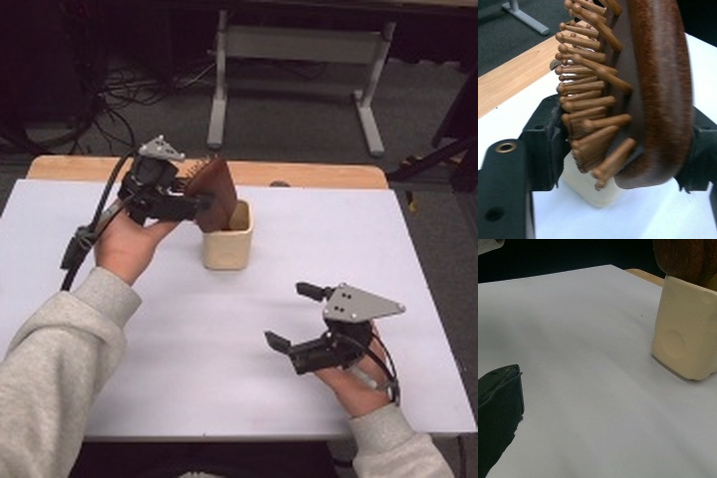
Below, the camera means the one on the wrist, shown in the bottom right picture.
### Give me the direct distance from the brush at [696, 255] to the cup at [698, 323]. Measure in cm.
~6.4 centimetres

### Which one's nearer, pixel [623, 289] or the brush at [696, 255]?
It's the brush at [696, 255].

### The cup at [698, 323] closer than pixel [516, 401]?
No.

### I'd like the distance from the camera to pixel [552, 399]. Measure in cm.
About 23.3 centimetres.

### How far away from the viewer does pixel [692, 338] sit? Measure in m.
Close to 0.222 metres.

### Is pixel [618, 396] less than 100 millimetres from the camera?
No.

